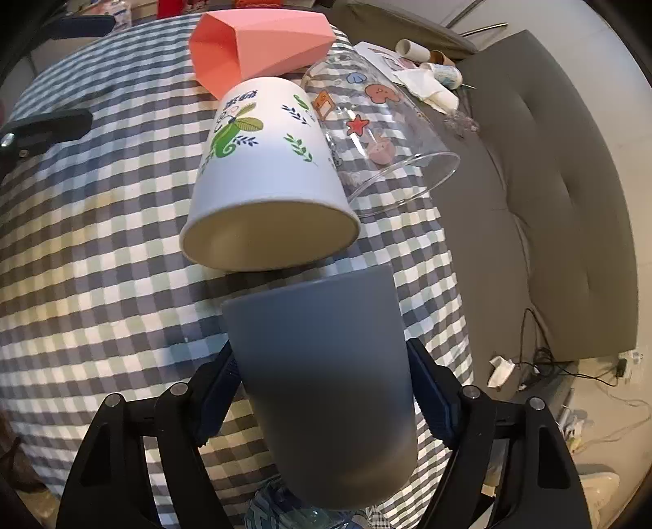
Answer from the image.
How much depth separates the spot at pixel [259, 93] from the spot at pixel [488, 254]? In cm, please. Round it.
46
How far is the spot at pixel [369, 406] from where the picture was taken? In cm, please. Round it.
7
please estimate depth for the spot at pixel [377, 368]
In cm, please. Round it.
8
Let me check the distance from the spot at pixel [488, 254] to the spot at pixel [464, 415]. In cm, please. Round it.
62
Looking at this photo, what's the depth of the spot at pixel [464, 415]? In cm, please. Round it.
6
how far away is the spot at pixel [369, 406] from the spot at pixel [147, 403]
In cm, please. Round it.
8
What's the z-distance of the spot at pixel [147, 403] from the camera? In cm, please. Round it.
6
